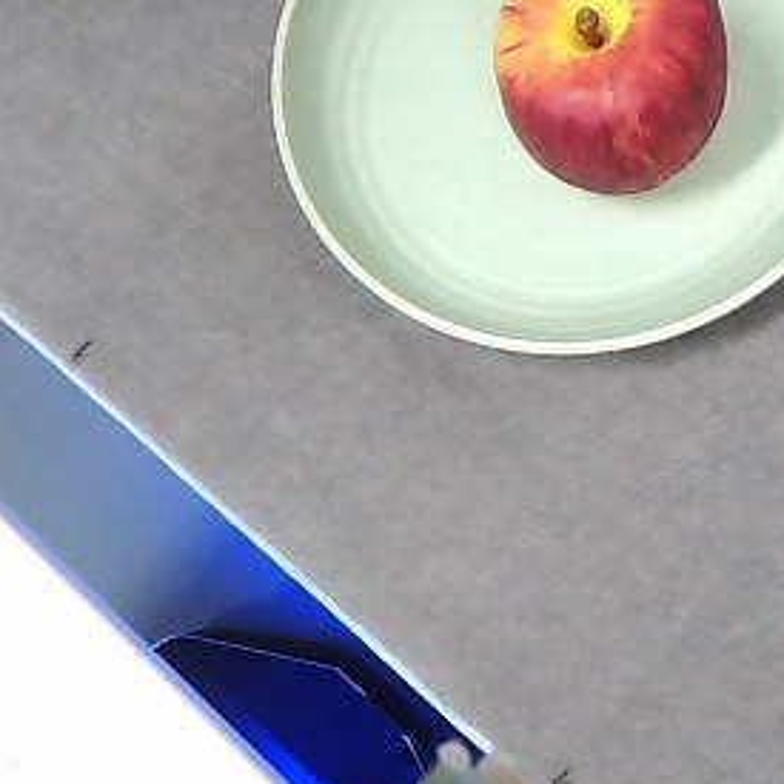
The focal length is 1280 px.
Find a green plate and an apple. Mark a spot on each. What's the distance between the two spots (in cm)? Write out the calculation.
Green plate: at (411, 175), depth ~ 43.5 cm
Apple: at (608, 55), depth ~ 36.3 cm
Offset across the image ~ 6.0 cm
Depth offset = 43.5 - 36.3 = 7.2 cm
Straight-line distance = sqrt(offset across the image**2 + depth offset**2) = sqrt(6.0**2 + 7.2**2) = 9.4 cm
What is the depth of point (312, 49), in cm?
44.8
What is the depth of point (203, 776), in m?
0.400
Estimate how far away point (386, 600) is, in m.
0.408
